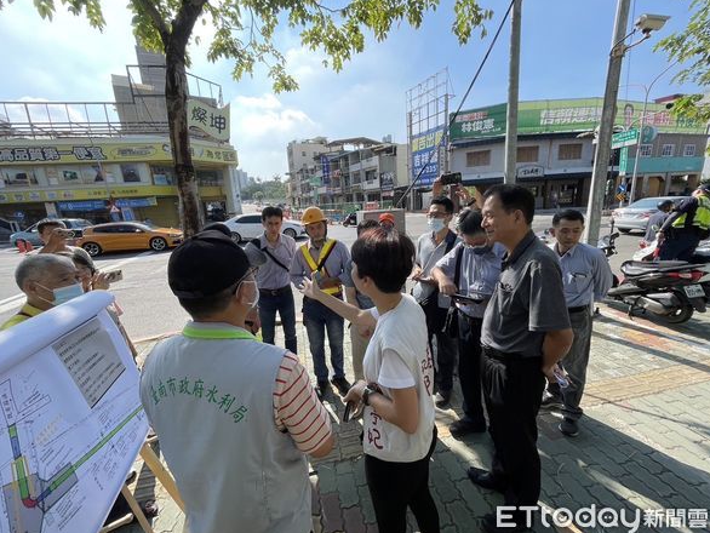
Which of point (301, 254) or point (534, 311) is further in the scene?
point (301, 254)

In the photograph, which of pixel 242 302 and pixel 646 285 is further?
pixel 646 285

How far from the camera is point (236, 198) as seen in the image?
2902 cm

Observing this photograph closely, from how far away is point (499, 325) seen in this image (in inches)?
72.2

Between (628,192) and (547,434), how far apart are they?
120 feet

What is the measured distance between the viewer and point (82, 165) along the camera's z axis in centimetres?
2245

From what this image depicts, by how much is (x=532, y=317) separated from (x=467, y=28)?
3609 mm

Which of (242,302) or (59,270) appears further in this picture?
(59,270)

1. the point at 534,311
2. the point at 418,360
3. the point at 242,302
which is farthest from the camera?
the point at 534,311

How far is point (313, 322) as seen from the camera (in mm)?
3240

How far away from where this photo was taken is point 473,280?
254 centimetres

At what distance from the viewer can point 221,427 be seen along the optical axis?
0.97m

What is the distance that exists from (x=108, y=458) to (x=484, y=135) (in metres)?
30.4

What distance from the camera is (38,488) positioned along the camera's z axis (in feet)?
3.43

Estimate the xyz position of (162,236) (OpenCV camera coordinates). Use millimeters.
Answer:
(-8767, -1344, 14590)

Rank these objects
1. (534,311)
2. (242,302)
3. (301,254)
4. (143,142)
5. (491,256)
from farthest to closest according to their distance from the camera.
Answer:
(143,142)
(301,254)
(491,256)
(534,311)
(242,302)

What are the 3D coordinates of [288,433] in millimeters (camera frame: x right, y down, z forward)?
(-225, 569, 1085)

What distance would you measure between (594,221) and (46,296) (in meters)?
6.16

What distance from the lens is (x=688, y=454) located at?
7.67 feet

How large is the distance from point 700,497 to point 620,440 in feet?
1.64

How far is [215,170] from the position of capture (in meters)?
27.9

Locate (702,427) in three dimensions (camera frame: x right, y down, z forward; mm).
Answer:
(2811, 1302, 2589)

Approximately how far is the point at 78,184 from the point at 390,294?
29.6 m
